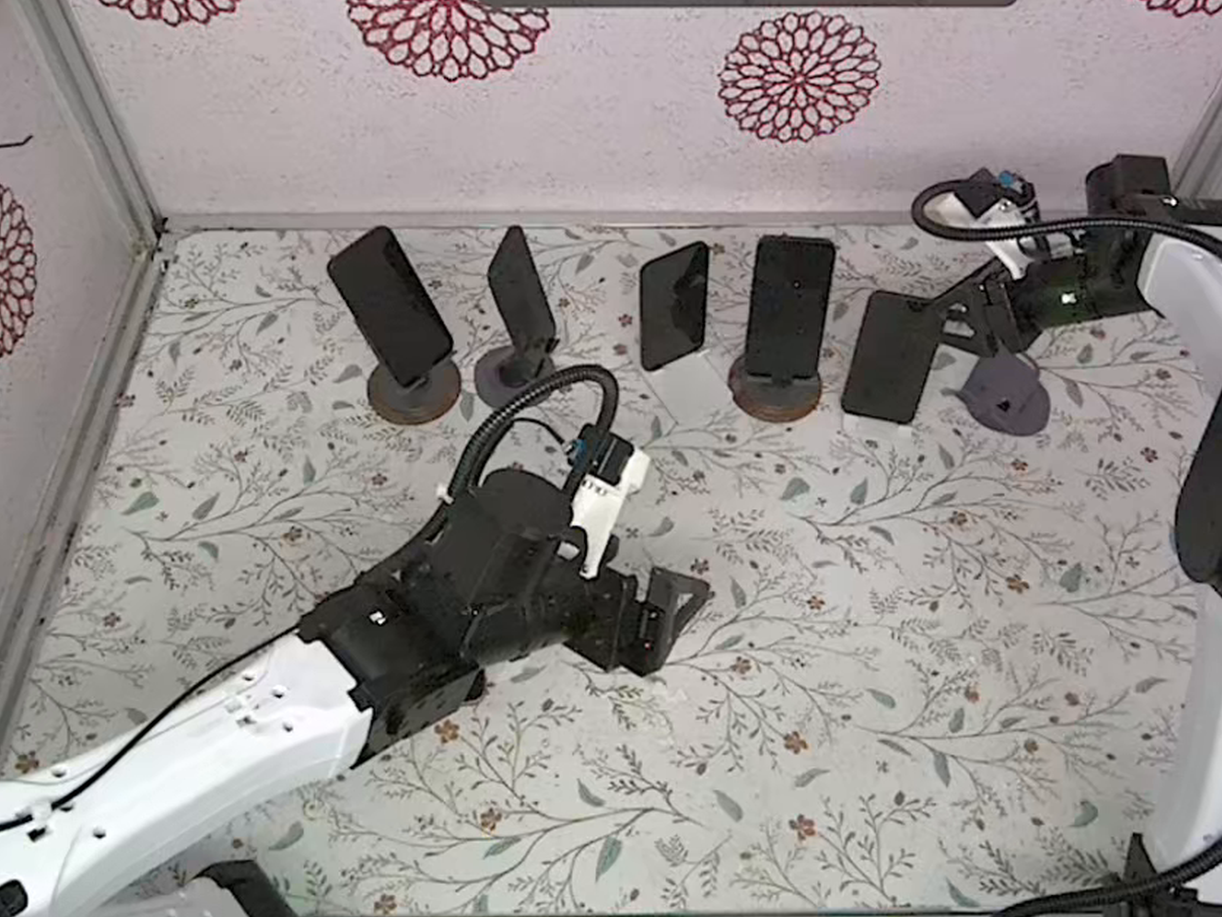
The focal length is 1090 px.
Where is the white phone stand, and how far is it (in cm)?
(695, 396), 108.5 cm
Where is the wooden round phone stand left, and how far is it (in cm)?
(399, 403), 106.2 cm
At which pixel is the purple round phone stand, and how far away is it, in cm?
(501, 374), 108.9 cm
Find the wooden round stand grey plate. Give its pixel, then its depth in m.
(774, 400), 1.081 m
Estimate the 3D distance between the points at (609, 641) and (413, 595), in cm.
13.8
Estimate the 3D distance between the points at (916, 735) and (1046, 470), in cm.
30.2
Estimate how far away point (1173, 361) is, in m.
1.122
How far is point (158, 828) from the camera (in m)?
0.473
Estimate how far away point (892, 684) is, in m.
0.903
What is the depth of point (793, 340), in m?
1.021
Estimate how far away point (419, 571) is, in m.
0.626
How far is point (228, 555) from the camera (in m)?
0.978
